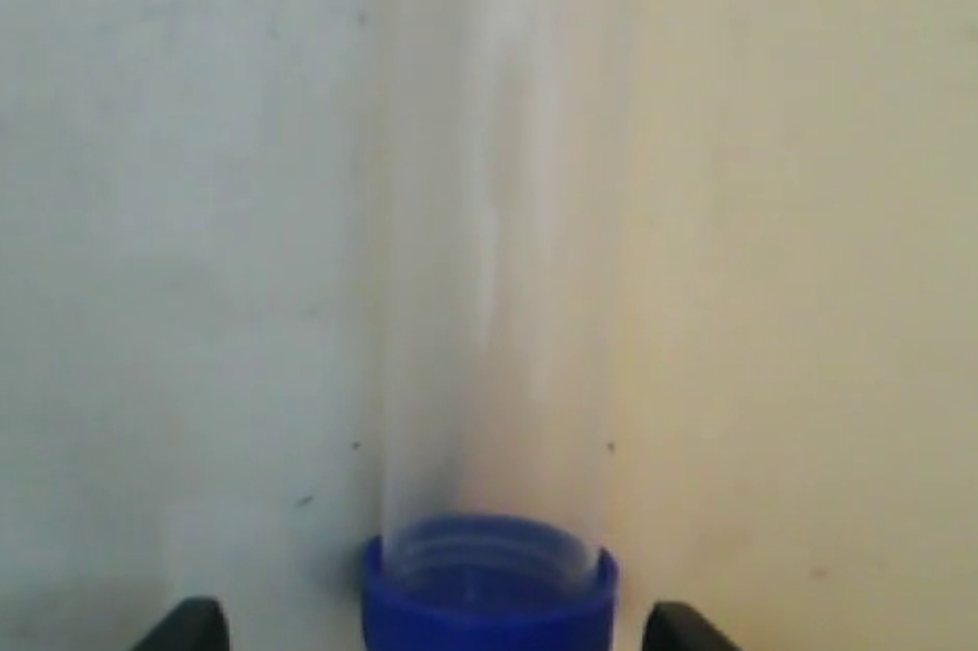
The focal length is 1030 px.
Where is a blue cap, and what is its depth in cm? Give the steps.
Pixel: (484, 633)
Edge pixels: (363, 610), (614, 610)
Size in pixels = 614 - 363 = 251 px
True size: about 3.0 cm
Depth = focal length * true size / size in pixels = 1030 * 3.0 / 251 = 12.3 cm
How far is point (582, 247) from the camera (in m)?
0.128
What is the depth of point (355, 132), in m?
0.122
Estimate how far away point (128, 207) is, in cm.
11.4
